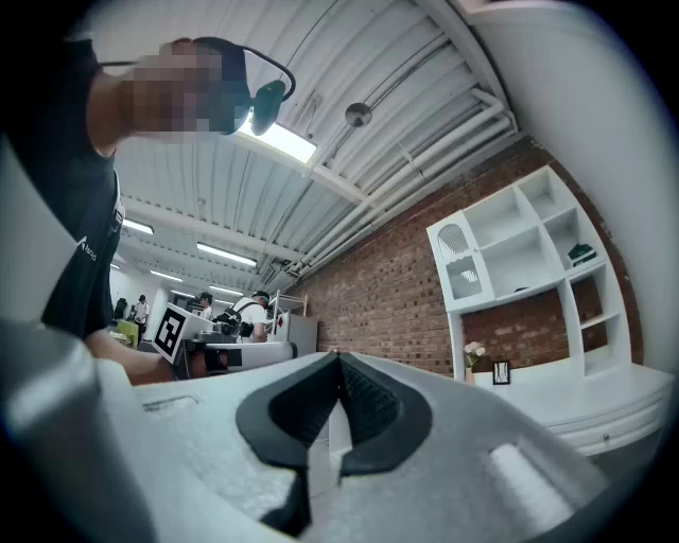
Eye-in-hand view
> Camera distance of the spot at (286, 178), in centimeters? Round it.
180
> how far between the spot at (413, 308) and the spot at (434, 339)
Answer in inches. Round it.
14
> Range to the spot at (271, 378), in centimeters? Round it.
7
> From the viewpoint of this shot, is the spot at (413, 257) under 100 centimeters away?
Nope.
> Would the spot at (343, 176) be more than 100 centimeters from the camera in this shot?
Yep.
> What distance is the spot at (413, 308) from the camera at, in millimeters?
1439
